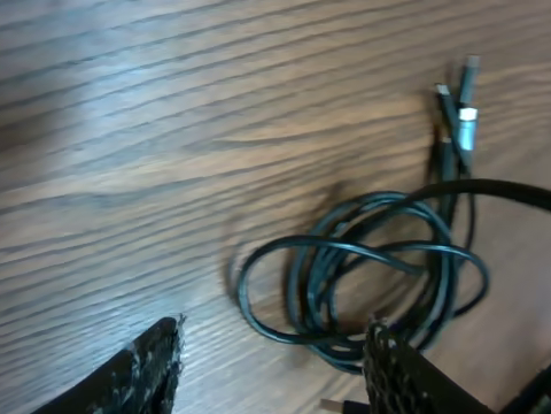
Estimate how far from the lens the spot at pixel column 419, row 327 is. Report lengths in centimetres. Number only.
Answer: 23.8
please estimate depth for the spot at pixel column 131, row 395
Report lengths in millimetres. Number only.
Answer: 65
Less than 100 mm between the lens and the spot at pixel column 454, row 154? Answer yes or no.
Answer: no
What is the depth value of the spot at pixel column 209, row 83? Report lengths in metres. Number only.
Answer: 0.156
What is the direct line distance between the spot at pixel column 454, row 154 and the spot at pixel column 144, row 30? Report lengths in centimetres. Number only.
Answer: 19.8
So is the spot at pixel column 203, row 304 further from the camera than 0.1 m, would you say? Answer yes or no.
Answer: yes
